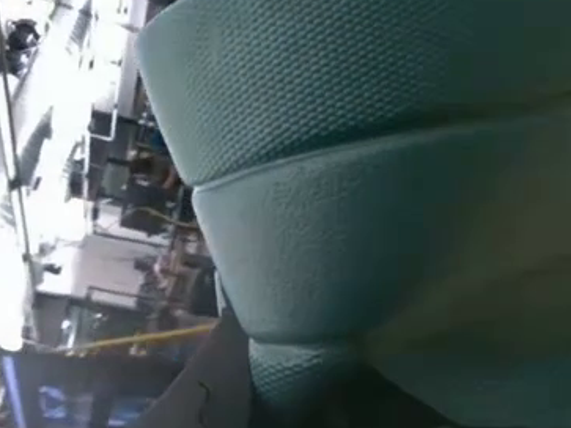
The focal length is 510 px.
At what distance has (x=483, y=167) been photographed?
0.250 feet

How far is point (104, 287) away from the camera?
165.74 inches

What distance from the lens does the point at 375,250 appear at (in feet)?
0.251

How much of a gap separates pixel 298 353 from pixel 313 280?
12 millimetres

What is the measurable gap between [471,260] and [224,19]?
0.050m

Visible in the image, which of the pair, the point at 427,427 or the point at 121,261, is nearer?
the point at 427,427

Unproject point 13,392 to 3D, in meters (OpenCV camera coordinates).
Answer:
(-0.493, 0.324, 0.862)

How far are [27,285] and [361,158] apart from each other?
4425 millimetres

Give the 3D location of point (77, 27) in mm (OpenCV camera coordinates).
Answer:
(-1551, -1392, 3723)

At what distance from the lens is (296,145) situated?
0.242ft

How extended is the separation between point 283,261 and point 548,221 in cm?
4.0

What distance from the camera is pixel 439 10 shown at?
70 mm

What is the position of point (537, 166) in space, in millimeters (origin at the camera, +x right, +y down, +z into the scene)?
(35, -7, 78)

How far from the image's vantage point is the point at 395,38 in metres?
0.070

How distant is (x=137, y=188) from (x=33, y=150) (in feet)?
2.849

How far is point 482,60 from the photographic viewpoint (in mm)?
72

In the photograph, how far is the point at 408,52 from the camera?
7.1 cm

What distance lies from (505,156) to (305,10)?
35 mm

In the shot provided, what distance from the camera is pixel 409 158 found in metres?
0.074

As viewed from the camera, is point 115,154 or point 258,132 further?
point 115,154

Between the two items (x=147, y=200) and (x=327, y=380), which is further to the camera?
(x=147, y=200)
